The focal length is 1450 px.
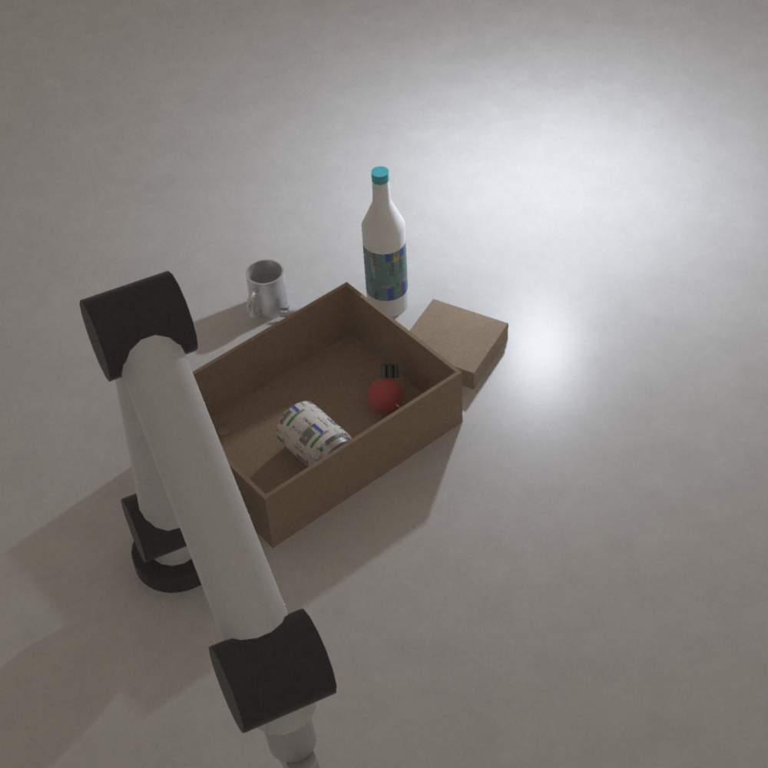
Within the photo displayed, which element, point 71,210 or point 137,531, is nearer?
point 137,531

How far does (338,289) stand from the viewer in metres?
2.52

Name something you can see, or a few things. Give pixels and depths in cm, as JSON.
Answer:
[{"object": "gear", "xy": [389, 371], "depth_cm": 243.5}, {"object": "box", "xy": [461, 338], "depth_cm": 253.1}]

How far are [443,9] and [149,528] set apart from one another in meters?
1.69

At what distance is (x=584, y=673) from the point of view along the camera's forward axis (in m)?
2.09

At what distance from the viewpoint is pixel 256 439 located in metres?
2.44

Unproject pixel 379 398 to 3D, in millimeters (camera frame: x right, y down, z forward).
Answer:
(-7, 24, 2426)

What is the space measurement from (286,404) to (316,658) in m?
0.94

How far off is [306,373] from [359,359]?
0.10 meters

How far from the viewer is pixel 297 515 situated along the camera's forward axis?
7.463ft

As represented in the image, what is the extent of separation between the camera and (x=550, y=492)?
2331 mm

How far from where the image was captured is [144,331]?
1717mm

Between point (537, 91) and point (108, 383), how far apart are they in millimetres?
1169

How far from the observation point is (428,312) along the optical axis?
2.58 metres

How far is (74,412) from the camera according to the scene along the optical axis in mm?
2506

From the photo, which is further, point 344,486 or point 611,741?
point 344,486

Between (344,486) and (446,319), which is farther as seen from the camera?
(446,319)

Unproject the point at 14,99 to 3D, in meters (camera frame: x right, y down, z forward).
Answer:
(-0.810, -0.623, 3.179)
